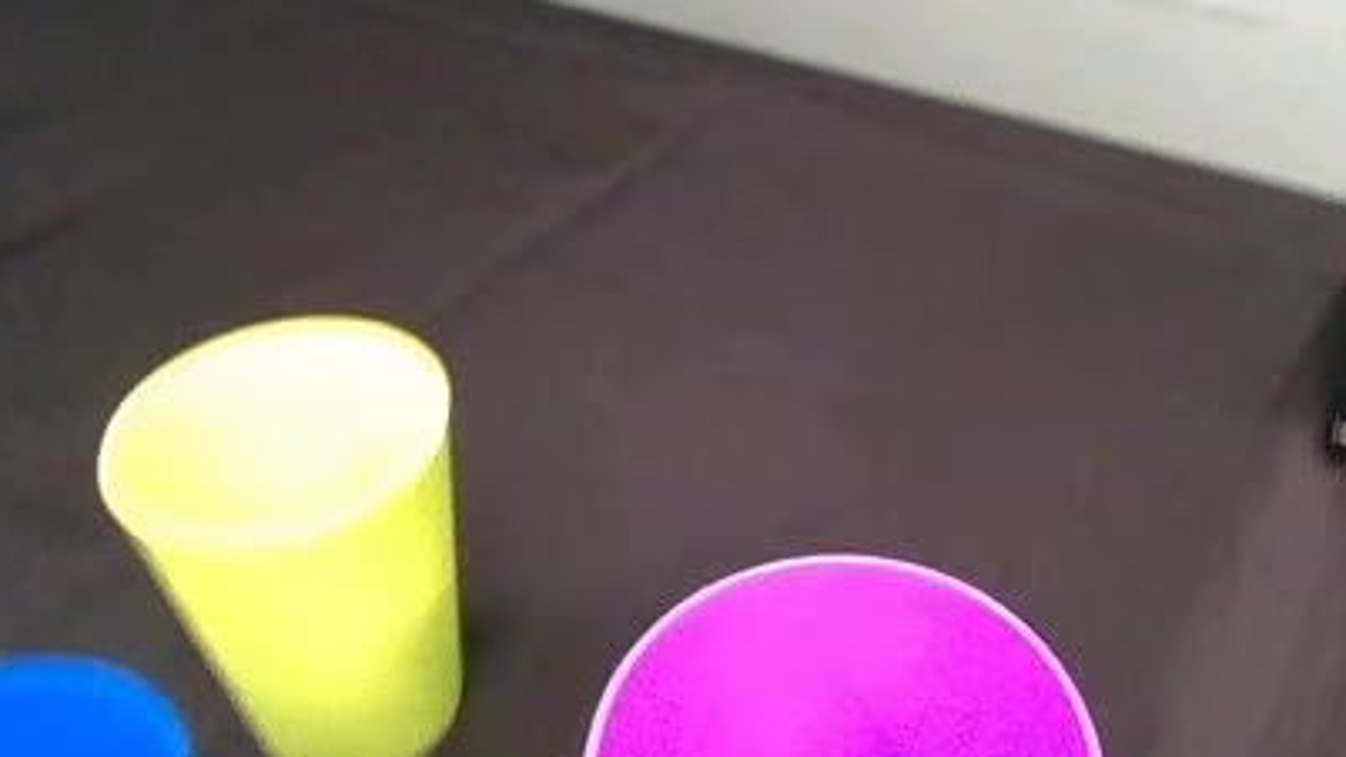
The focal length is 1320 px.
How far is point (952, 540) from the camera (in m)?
0.34
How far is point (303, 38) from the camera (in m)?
0.59
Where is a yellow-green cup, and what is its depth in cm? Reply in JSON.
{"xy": [272, 467], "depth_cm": 27.8}
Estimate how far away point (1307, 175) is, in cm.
73.7
